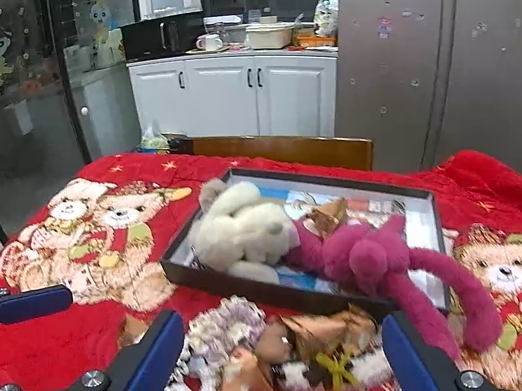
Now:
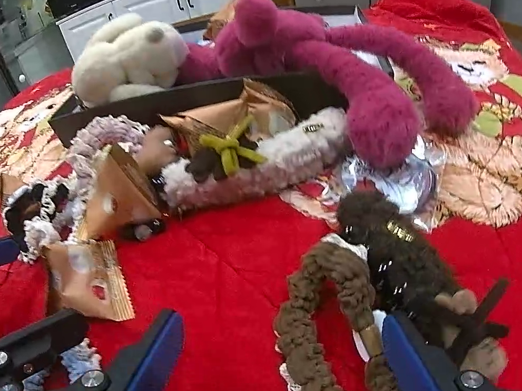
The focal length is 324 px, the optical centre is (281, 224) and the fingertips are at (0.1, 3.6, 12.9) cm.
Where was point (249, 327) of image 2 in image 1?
out of view
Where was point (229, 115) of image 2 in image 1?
[334, 333]
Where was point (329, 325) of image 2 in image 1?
out of view
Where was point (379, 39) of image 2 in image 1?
[448, 273]
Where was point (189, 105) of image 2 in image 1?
[300, 308]
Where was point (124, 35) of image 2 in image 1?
[245, 214]
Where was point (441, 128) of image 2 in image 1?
[471, 349]
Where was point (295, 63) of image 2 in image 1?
[385, 290]
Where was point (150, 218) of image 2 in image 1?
out of view
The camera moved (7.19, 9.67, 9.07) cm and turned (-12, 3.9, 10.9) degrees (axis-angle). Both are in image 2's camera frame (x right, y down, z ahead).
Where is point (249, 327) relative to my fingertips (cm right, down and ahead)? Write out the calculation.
In image 1: out of view, so can't triangulate
Depth by eye ≈ 14.0 cm
Right of the camera ≈ -1.4 cm
Down from the camera ≈ 4.6 cm
From the fingertips = (right, down, depth) − fingertips = (-1.4, 4.6, 14.0) − (0.1, 3.6, 12.9) = (-1.5, 1.0, 1.1) cm
Between the fingers? maybe
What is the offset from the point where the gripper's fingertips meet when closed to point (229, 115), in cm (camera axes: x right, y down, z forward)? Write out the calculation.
In image 1: (334, 333)
Lens distortion: too large to triangulate
Depth by eye ≈ 19.3 cm
Right of the camera ≈ -3.3 cm
Down from the camera ≈ -6.8 cm
From the fingertips = (right, down, depth) − fingertips = (-3.3, -6.8, 19.3) − (0.1, 3.6, 12.9) = (-3.4, -10.4, 6.4) cm
Between the fingers? no
